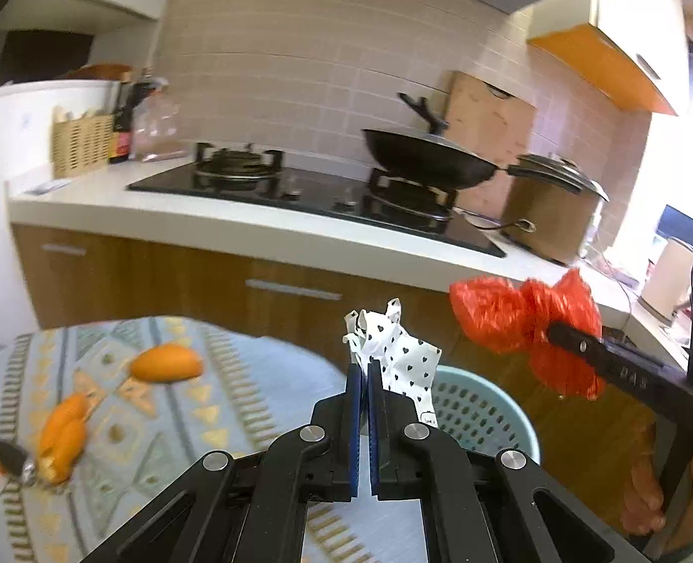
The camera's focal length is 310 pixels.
Give me the direct distance from the pot seen at (551, 210) to the cutting board seen at (491, 115). (in metres) Just the number.
0.428
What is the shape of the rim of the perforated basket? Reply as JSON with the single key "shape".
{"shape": "round"}
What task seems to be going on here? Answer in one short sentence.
The gripper seems to be moving a spotted piece of material at the basket on the table.
Could you estimate how far the kitchen counter seen at (245, 225) is from the camera, in metres? Just the number.
0.400
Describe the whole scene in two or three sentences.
This is a kitchen with a white countertop, wooden drawers and a tiled wall, where a black stove holds a covered pan. In front is a table with a patterned cloth, some orange items and a pale basket with holes. A black gripper holds a white piece with dark spots, while another black tool on the right holds something red and crinkled.
